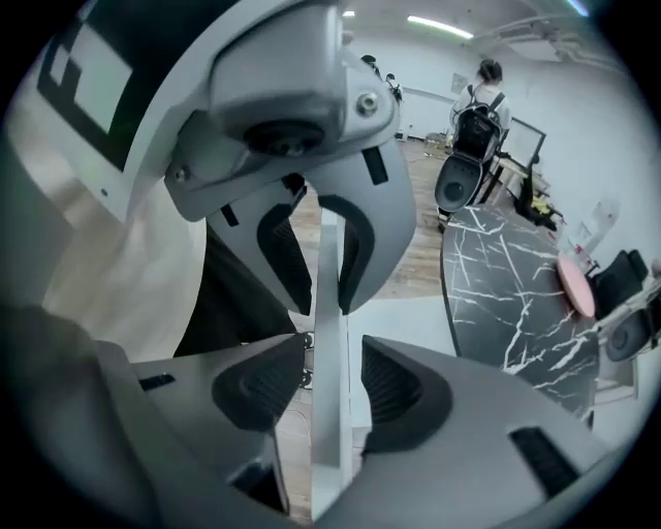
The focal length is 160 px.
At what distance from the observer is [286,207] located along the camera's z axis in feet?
0.252

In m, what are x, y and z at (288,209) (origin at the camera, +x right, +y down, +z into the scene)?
(-0.023, -0.028, 0.078)

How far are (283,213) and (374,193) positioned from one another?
0.157ft

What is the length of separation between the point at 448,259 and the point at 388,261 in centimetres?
27.8

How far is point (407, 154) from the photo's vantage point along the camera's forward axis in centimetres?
266.5

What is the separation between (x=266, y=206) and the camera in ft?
0.248

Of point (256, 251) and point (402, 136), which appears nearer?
point (256, 251)

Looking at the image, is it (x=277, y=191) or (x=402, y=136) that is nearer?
(x=277, y=191)

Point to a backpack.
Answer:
(480, 114)

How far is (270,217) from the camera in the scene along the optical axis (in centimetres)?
8.1

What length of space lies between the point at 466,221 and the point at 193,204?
0.543m

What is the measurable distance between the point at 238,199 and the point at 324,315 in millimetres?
84

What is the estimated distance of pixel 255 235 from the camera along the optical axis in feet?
0.284

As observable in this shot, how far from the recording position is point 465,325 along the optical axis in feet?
0.671

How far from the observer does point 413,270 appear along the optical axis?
1.091 meters

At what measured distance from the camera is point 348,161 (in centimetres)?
6.2

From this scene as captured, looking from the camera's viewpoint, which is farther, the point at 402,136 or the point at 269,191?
the point at 402,136

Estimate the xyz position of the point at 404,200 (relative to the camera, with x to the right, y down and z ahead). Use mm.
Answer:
(36, -31, 72)
